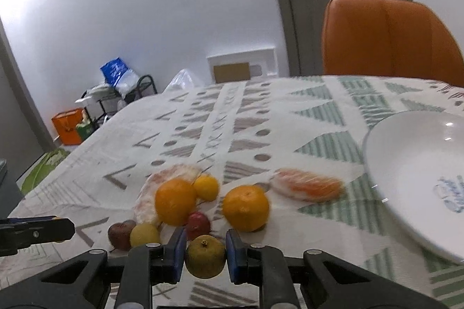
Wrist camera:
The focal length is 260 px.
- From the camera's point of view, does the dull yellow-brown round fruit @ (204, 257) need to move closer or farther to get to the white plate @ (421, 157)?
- farther
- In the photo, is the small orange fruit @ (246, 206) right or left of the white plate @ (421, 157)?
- left
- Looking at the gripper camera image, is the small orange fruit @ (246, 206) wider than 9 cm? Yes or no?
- no
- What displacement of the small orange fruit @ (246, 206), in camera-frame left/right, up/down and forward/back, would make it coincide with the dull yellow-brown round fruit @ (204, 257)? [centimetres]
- 3.0 cm to the left, 1.0 cm down, 8.9 cm back
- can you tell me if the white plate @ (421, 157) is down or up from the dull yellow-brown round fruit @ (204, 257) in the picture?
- up
